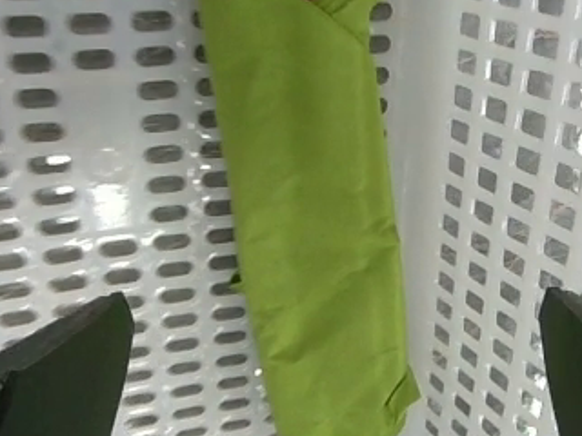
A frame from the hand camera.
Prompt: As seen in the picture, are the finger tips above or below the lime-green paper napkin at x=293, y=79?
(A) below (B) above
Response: (A) below

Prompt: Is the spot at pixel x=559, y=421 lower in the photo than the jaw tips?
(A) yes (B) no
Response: (A) yes

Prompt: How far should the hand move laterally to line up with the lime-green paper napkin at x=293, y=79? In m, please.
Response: left by 0.011 m

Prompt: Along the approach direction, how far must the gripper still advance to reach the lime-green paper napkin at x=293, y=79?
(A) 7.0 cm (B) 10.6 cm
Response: (A) 7.0 cm

